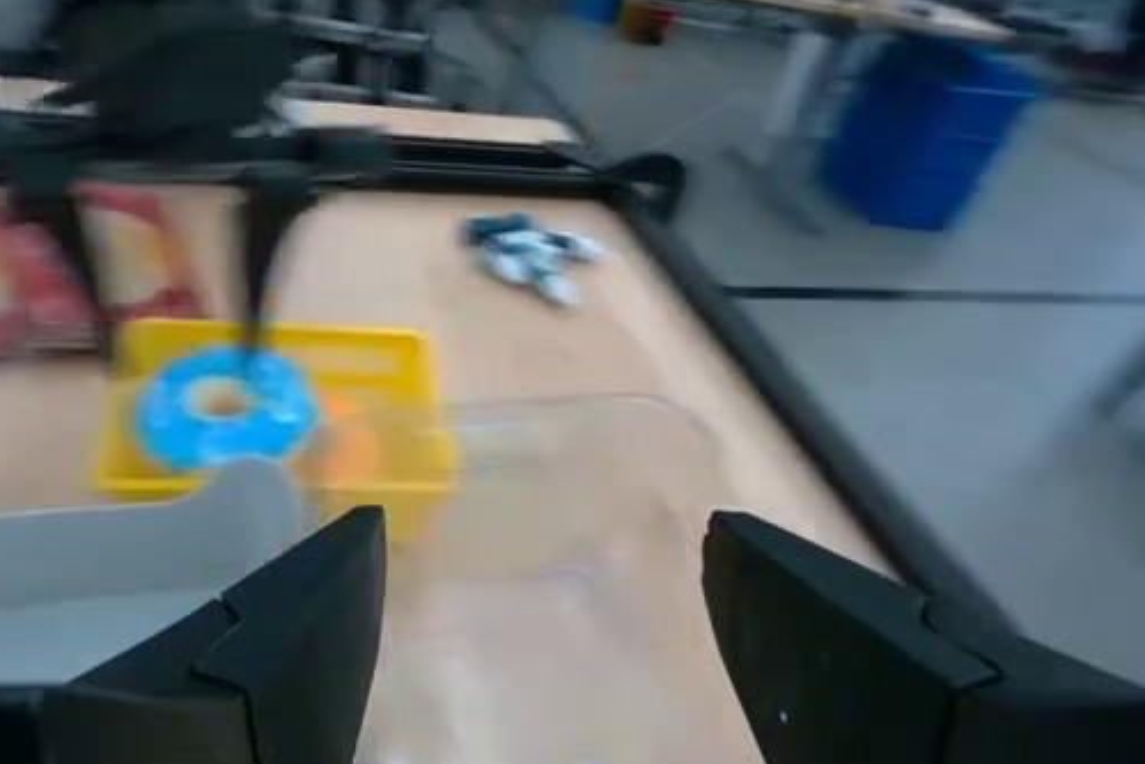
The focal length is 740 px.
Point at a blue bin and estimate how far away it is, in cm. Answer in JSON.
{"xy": [932, 115], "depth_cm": 258.5}
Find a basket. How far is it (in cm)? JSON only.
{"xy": [365, 365], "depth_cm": 39.8}
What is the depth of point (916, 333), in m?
2.346
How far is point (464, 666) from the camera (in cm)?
32.8
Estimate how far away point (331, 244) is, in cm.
55.6
